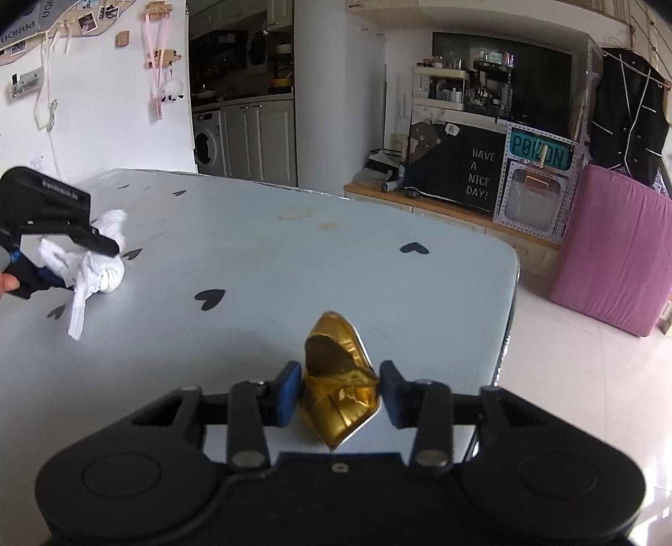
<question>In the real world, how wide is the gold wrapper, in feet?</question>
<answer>approximately 0.1 feet</answer>
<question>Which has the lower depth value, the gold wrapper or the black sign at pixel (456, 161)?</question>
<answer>the gold wrapper</answer>
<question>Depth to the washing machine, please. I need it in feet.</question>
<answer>approximately 8.3 feet</answer>
